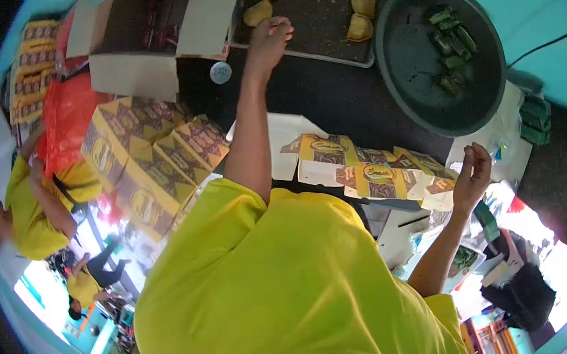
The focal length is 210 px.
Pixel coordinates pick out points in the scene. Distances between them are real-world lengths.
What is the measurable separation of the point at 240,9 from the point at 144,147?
405mm

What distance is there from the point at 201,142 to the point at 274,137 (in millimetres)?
308

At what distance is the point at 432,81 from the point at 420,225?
0.548 m

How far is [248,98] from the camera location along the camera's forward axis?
0.311 m

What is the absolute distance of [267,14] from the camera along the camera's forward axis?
1.376ft

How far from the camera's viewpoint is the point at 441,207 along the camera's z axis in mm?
559

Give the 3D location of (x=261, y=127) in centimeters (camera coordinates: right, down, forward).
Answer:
(-3.6, -7.9, 33.4)

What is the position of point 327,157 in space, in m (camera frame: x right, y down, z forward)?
(0.084, -0.037, 0.402)

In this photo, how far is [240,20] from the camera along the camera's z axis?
42.5cm

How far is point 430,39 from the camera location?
378 millimetres

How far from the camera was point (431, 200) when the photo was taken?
535 millimetres

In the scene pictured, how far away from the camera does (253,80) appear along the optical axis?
0.991 feet

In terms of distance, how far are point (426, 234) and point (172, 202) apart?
792mm

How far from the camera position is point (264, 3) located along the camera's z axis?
408mm

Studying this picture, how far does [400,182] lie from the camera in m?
0.432

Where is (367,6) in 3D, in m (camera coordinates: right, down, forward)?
(0.191, -0.416, 0.364)
